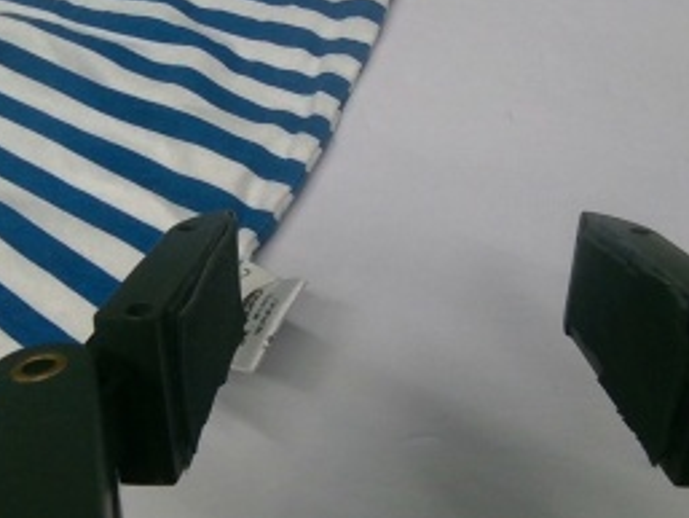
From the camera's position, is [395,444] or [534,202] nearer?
[395,444]

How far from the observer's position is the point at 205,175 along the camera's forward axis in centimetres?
17.0

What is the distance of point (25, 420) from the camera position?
60 millimetres

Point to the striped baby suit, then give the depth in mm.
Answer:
(60,89), 201 mm

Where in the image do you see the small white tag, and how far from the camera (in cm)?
(266, 315), 13.5 cm

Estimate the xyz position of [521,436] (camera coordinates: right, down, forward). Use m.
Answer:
(0.038, 0.038, 0.126)

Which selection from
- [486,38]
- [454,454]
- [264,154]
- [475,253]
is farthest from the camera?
[486,38]

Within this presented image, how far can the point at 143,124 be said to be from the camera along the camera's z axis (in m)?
0.185

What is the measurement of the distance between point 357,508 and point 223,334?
0.054 meters

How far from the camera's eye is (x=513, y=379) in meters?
0.132

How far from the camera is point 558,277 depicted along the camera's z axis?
143 millimetres

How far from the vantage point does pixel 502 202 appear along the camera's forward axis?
0.515 ft

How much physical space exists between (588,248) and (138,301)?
0.069 metres

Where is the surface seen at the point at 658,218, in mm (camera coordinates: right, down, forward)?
(81, -10, 148)

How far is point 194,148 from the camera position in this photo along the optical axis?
175 mm

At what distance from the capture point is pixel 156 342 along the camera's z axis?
0.069 meters

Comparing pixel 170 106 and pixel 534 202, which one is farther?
pixel 170 106

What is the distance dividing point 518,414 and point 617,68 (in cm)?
11.6

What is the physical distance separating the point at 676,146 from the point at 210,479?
0.488ft
